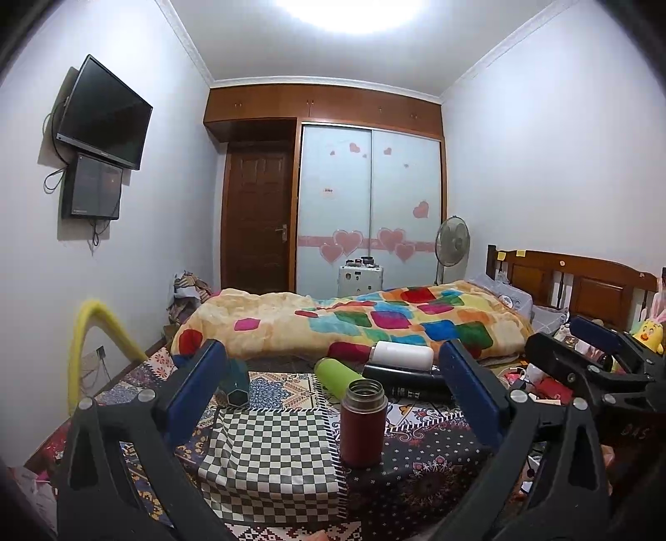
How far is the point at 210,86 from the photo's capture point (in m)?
1.970

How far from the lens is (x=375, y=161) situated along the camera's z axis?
233.4 cm

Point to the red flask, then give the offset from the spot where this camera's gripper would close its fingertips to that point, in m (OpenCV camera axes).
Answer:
(362, 423), offset (0.034, 0.148, 0.132)

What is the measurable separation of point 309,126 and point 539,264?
228.6 cm

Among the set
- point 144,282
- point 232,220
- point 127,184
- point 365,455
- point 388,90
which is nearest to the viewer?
point 365,455

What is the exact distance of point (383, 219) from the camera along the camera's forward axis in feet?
7.892

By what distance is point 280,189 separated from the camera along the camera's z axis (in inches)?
112.15

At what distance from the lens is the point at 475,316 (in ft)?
3.378

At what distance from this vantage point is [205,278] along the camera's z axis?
257.6 cm

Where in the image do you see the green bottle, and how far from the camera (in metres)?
(335, 375), 0.460 metres

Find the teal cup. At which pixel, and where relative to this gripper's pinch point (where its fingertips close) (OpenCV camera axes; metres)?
[236, 381], offset (-0.177, 0.172, 0.281)

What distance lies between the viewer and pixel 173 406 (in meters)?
0.064

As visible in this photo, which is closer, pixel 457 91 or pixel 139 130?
pixel 139 130

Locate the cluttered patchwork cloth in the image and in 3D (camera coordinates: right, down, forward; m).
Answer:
(271,450), at (-0.092, 0.268, 0.300)

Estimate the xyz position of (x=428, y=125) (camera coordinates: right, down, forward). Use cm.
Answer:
(101.9, -153.6, 231.2)

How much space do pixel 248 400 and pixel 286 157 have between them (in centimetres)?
289.3

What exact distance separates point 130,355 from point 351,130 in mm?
2631

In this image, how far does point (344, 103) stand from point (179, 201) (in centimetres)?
182.5

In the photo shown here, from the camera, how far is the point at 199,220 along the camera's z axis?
235.6 centimetres

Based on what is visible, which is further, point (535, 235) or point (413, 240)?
point (413, 240)

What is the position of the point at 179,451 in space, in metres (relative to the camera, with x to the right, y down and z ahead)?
(-0.221, 0.262, 0.244)
